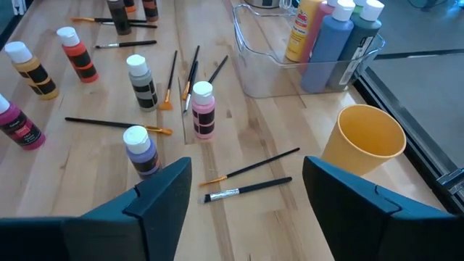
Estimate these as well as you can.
Question: how far is the brush at column 213, row 196 from the blue bottle at column 336, row 29 in real life
Report lengths in centimeters.
Answer: 31.5 cm

Question: How far does the camera sit from the brush at column 213, row 196 in centimeters?
Answer: 32.5 cm

Question: Width across the pink bottle at column 204, row 104, please. Report lengths in centimeters.
Answer: 3.1 cm

